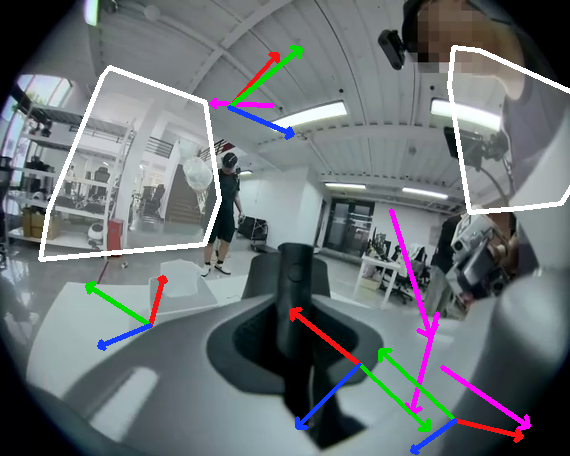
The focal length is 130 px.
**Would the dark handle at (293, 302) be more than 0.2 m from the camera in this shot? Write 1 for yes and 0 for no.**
0

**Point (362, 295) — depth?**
About 2.17 m

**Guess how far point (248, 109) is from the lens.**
About 1.89 m

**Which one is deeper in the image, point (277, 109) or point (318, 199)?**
Point (318, 199)

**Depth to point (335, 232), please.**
About 5.51 m

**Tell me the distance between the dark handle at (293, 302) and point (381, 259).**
About 2.45 m

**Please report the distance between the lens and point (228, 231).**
About 1.86 m

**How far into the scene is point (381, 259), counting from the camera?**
About 1.93 m

